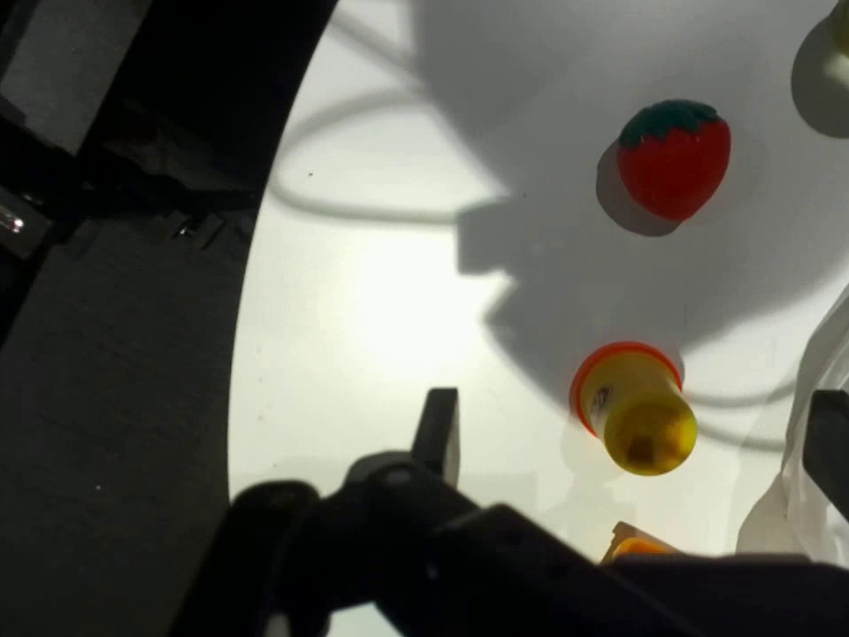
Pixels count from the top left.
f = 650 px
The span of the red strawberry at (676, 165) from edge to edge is 46 millimetres.
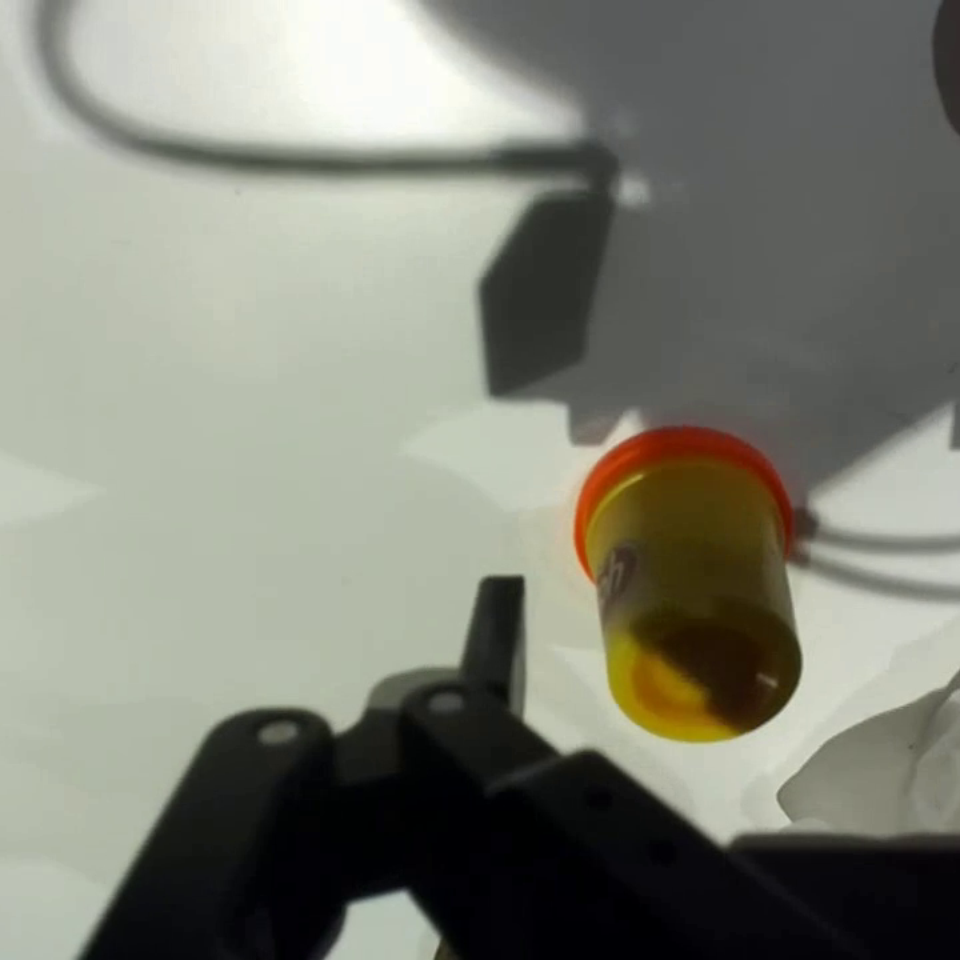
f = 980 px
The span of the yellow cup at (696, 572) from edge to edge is 37 millimetres.
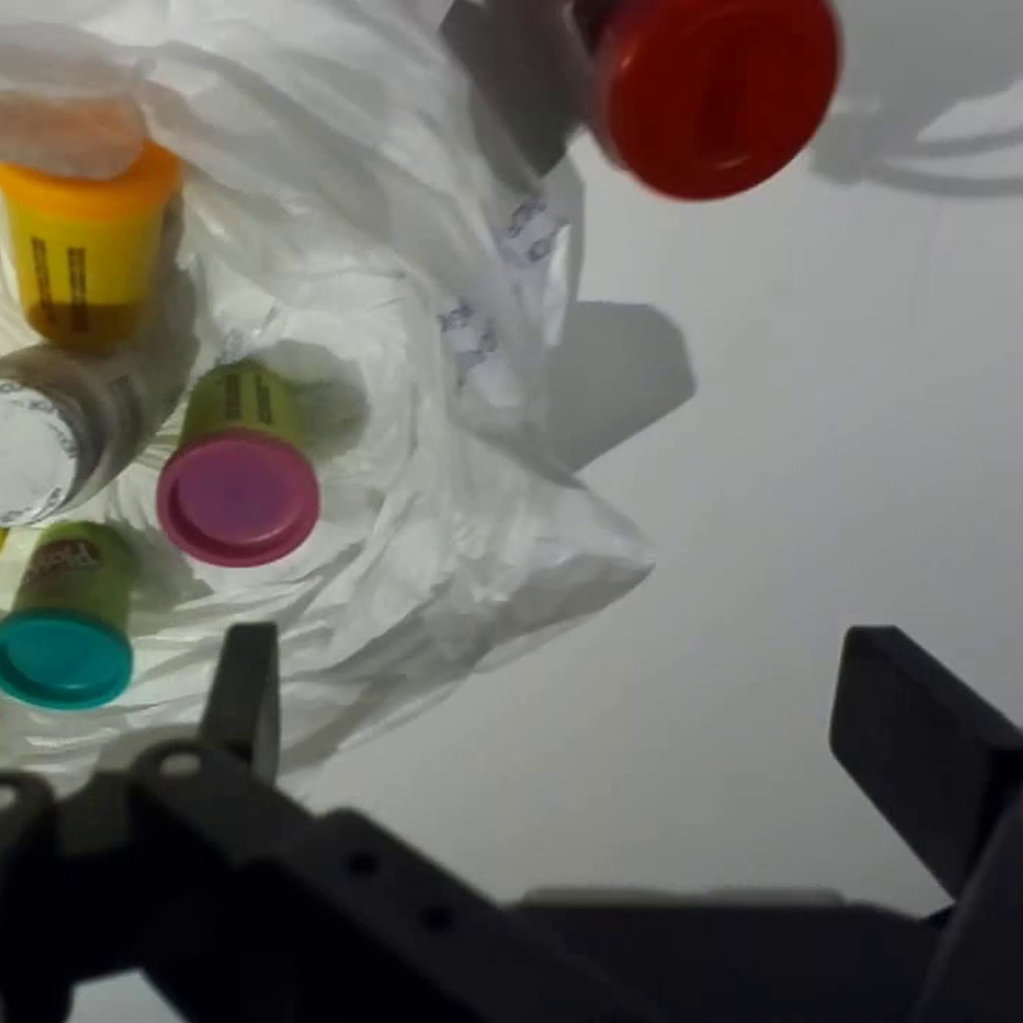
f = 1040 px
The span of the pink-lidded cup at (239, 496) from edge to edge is 44 millimetres.
